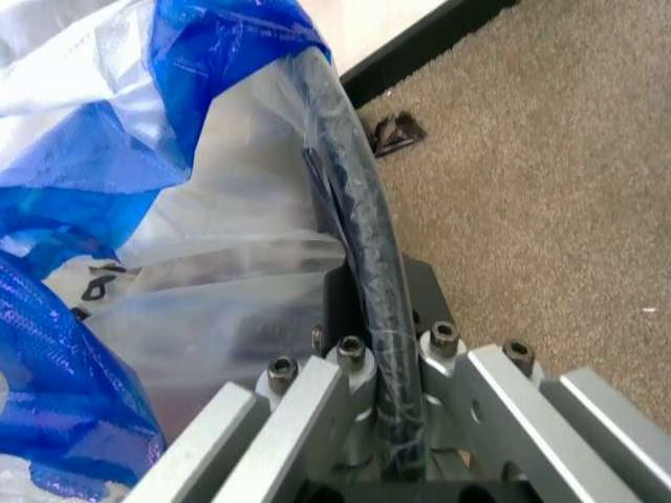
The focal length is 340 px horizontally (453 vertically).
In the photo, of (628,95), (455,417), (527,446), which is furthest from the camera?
(628,95)

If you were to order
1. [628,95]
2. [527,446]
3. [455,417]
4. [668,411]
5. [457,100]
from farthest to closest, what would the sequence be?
[457,100] > [628,95] > [668,411] > [455,417] > [527,446]

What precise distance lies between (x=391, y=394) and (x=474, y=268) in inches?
12.15

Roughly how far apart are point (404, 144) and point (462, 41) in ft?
0.400

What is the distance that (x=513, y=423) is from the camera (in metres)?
0.064

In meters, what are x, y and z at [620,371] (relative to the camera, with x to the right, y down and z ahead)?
(0.245, 0.074, 0.285)

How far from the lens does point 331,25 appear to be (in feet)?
1.285

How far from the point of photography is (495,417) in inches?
2.76

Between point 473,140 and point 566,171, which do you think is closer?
point 566,171

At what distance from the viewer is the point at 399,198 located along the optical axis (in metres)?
0.421

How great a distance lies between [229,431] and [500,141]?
0.396 m

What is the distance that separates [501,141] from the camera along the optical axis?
38.0cm

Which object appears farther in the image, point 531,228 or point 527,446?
point 531,228

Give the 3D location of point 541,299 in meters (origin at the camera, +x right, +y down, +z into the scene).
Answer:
(0.202, 0.031, 0.325)

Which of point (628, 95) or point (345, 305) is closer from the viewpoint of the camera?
point (345, 305)

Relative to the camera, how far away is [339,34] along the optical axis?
400mm

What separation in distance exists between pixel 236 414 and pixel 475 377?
5.2cm

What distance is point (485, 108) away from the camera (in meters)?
0.397

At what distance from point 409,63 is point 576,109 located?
0.631 ft

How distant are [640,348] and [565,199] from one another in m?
0.117

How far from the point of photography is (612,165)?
32.5 cm

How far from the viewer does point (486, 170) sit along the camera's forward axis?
38.0 cm

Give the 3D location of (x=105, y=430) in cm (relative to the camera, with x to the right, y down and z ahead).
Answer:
(-6.0, 3.5, 8.9)
